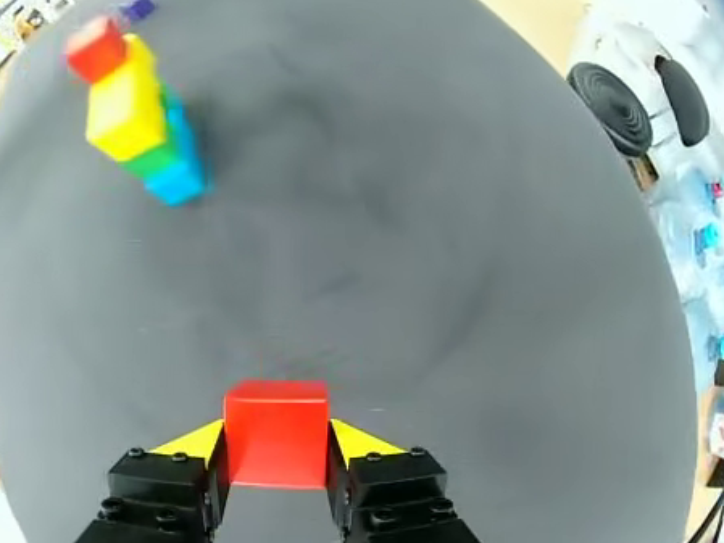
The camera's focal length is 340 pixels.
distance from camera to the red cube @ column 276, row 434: 0.09 metres.
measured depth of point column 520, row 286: 0.19 metres.
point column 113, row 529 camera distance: 0.04 metres.
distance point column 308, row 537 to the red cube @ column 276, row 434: 0.13 metres.
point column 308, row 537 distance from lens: 0.16 metres.
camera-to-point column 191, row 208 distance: 0.21 metres.
